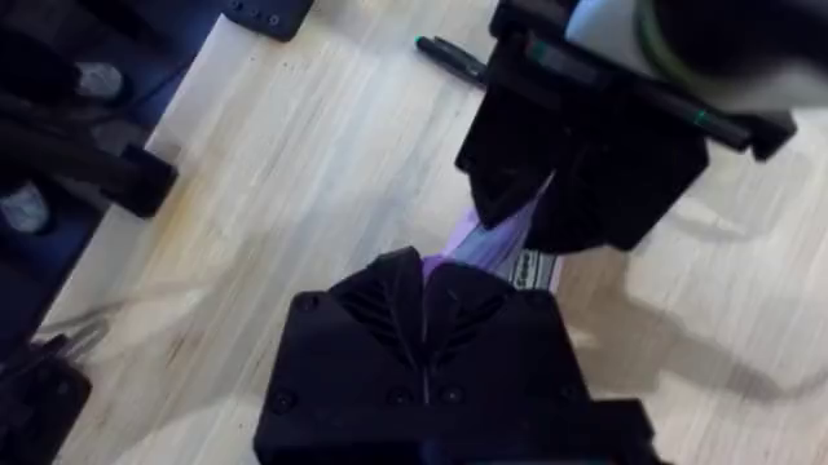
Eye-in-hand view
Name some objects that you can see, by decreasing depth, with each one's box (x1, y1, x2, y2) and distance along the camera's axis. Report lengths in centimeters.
- shoe: [75, 62, 125, 102], 138.7 cm
- shoe: [0, 181, 52, 235], 130.9 cm

